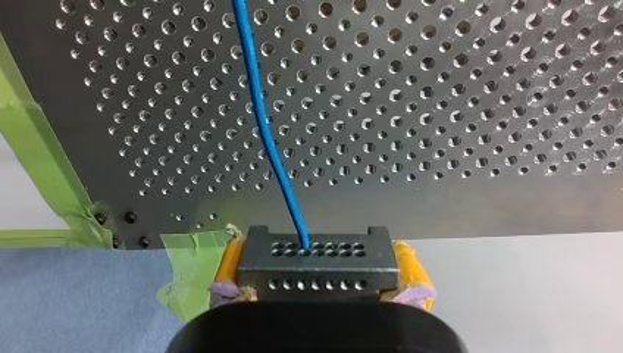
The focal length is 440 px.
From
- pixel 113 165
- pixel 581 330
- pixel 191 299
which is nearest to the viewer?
pixel 113 165

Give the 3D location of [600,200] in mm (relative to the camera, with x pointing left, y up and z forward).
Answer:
(-217, -9, 336)

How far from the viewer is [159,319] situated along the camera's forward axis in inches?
22.25

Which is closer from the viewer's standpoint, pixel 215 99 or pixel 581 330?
pixel 215 99

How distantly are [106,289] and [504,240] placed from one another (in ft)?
1.508

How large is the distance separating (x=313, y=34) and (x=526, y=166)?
18.1 cm

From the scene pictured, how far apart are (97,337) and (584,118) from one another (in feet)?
1.889

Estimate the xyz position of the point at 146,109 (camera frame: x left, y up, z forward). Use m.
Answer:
(0.121, 0.057, 0.320)

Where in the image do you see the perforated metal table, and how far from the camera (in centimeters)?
(469, 111), 29.9 centimeters

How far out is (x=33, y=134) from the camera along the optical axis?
34.3 cm

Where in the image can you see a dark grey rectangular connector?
(316, 255)

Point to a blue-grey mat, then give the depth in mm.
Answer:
(74, 293), 548 mm

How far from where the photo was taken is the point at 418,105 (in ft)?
0.982

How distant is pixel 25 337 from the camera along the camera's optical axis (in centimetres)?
55.5

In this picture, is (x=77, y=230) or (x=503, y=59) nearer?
(x=503, y=59)

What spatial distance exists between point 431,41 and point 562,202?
0.169 meters

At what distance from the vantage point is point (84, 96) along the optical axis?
318mm

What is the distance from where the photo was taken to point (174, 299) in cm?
38.6

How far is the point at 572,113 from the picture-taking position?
0.966ft

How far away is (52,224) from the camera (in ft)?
1.358
